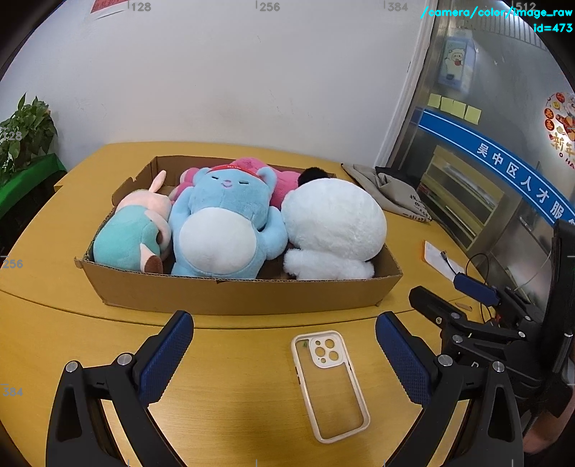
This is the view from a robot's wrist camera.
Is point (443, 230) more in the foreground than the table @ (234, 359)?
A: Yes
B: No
B
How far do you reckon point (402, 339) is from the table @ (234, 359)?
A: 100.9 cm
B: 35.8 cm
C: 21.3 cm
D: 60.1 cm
C
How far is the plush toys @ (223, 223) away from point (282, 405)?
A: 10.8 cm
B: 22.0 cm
B
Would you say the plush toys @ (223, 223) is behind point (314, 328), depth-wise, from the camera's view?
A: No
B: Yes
A
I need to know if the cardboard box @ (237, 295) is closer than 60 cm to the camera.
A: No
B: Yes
B
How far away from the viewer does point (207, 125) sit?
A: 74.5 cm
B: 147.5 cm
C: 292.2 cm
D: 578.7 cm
A
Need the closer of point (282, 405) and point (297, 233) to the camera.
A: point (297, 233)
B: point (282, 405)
B
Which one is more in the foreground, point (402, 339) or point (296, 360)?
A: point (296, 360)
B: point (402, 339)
B
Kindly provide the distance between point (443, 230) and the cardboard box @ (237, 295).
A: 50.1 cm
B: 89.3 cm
B
